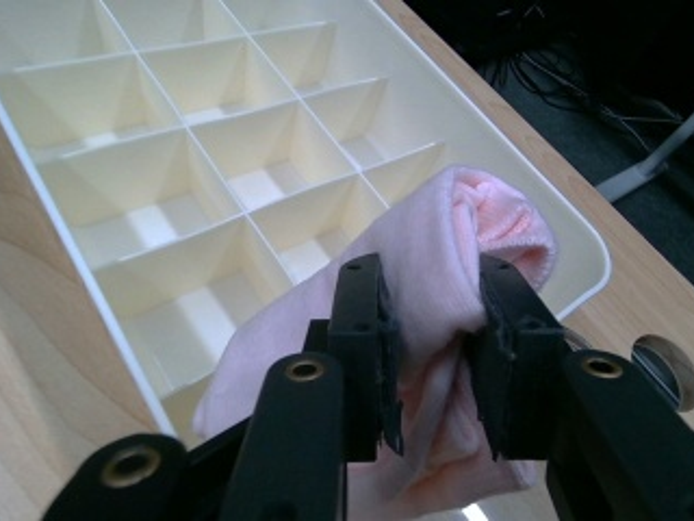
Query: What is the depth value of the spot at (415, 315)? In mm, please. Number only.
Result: 85
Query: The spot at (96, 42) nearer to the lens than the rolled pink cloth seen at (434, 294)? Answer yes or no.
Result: No
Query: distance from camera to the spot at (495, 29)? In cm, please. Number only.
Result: 144.6
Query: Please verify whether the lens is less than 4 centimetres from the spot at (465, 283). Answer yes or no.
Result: No
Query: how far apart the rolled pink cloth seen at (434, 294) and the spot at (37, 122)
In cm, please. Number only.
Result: 25.2
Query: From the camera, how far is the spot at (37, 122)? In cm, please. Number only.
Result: 25.1
